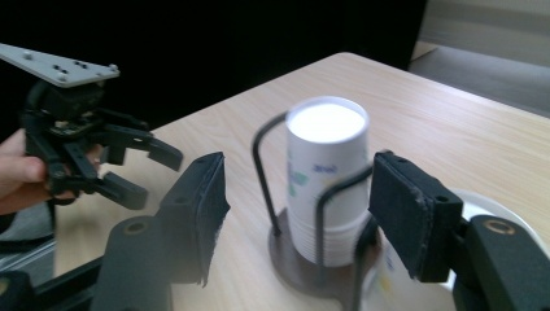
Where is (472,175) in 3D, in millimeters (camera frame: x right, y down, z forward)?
(222, 22, 312)

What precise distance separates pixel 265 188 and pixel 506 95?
165.5 centimetres

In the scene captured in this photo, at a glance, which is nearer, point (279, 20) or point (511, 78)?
point (279, 20)

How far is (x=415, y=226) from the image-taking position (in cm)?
7.5

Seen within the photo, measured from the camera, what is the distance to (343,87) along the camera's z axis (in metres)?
0.50

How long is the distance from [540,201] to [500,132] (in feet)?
0.37

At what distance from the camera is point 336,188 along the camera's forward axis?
0.16 metres

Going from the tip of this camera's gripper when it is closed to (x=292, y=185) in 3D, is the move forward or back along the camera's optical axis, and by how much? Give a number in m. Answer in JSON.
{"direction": "forward", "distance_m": 0.101}

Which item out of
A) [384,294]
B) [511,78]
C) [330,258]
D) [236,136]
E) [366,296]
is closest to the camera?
[384,294]

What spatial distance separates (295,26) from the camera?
103.5cm

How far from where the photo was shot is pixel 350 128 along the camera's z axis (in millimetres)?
186

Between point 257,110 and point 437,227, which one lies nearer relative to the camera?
point 437,227

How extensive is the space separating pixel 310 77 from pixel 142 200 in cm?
41.0

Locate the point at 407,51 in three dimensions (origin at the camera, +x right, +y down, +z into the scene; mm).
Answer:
(605, -474, 1263)

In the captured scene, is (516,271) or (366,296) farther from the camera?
(366,296)

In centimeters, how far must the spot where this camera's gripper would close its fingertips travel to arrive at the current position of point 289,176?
9.9

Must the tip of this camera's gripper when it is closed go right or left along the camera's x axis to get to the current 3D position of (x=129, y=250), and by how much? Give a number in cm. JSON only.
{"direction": "left", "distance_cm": 4.0}

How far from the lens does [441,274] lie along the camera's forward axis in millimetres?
75

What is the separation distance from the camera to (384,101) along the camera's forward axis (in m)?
0.45

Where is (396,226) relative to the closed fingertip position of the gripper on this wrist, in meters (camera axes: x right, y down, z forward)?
(0.028, 0.013, -0.027)

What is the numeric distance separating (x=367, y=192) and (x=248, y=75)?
911mm

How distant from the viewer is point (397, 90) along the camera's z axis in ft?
1.54

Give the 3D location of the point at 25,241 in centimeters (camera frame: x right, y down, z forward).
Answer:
(-102.0, 35.2, 114.7)

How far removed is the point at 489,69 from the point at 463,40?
427 mm

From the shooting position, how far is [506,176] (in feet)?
1.00

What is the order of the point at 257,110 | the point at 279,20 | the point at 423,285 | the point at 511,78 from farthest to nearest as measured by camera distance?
the point at 511,78 > the point at 279,20 > the point at 257,110 > the point at 423,285

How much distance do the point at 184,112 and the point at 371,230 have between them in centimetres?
93.6
